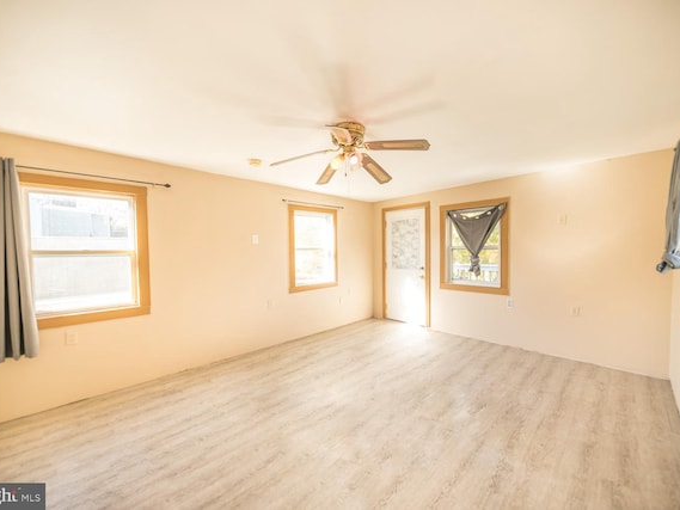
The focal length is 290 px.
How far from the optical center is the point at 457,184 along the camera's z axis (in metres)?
4.29

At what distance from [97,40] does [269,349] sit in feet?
11.7

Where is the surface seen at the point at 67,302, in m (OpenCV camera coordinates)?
(-2.56, 0.45, 2.76)

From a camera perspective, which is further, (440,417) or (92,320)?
(92,320)

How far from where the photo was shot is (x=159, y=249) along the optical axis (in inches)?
126

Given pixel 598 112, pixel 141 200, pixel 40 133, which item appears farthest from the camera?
pixel 141 200

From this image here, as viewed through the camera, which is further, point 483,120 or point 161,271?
point 161,271

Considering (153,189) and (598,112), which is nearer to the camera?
(598,112)

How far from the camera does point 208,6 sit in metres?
1.18

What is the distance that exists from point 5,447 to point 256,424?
1725 mm

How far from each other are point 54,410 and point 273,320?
2.28 metres

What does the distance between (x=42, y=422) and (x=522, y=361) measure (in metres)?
4.75

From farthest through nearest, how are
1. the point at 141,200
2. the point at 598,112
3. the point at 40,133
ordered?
the point at 141,200, the point at 40,133, the point at 598,112

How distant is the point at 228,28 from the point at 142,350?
313 centimetres

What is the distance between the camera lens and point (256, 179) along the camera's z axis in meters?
3.93

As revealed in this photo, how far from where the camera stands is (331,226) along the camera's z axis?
5012 millimetres

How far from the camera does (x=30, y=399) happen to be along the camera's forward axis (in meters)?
2.51

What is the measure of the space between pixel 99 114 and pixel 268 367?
112 inches

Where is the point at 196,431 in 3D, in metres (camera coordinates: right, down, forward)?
(-1.10, 1.37, 2.24)

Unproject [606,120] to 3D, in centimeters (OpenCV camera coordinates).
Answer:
(205, -104, 216)

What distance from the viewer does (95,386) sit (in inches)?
110

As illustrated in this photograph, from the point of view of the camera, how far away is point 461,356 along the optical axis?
3620mm

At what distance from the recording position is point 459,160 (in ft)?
10.3
